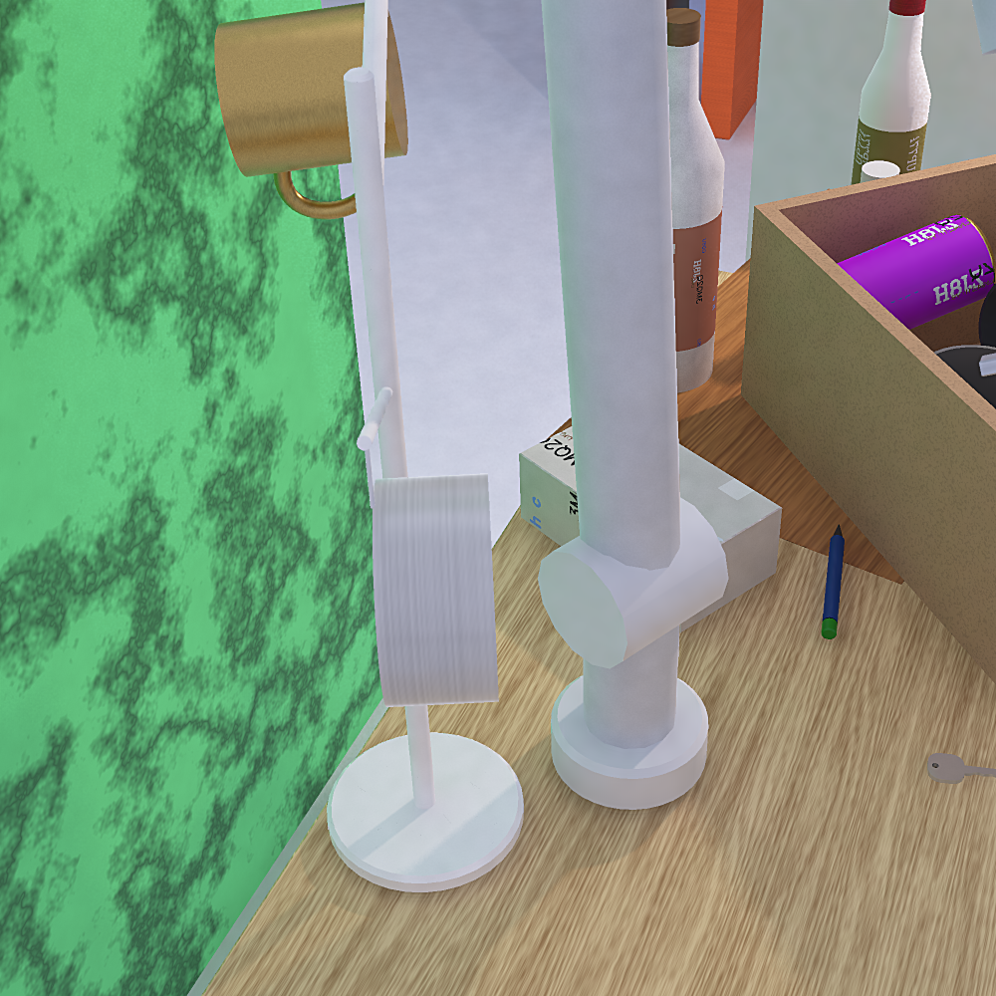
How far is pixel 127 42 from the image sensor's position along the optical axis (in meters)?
1.214

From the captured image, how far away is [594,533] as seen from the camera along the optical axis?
869 millimetres

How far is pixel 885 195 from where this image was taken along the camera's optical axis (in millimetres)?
1220

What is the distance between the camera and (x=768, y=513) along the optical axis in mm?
1086

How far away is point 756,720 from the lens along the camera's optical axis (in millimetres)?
1018

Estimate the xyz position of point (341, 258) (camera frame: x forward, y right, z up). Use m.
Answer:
(1.625, -0.158, 0.242)

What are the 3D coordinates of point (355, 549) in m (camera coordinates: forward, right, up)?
(1.815, -0.161, -0.058)

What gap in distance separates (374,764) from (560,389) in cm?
157.8

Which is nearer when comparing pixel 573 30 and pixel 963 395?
pixel 573 30

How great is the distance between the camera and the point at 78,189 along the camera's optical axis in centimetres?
119.6

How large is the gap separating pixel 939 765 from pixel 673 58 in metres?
0.531

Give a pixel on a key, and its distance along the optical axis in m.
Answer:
[953, 769], 0.976 m

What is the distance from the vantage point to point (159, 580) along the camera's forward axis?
4.691 feet

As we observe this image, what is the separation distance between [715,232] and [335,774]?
920mm

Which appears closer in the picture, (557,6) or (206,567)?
(557,6)

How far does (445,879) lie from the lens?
35.95 inches

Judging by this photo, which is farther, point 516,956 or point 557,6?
point 516,956

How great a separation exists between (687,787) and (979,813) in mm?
172
